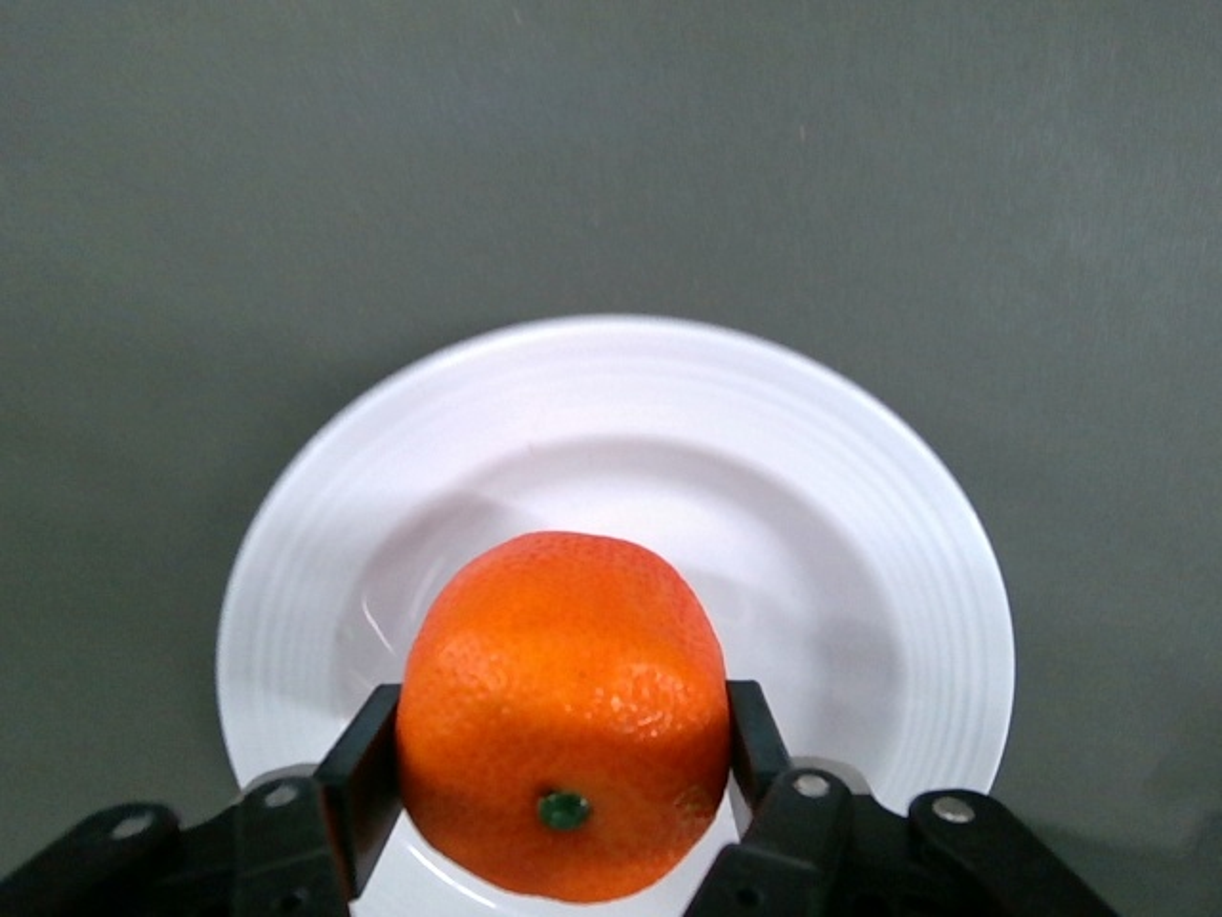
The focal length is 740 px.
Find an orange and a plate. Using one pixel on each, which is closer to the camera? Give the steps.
Orange: at (562, 726), depth ≈ 12.5 cm
Plate: at (833, 553), depth ≈ 20.5 cm
Depths: 12.5 < 20.5
Closer: orange
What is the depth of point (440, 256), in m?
0.21
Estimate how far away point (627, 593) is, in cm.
14.1
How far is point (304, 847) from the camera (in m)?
0.10
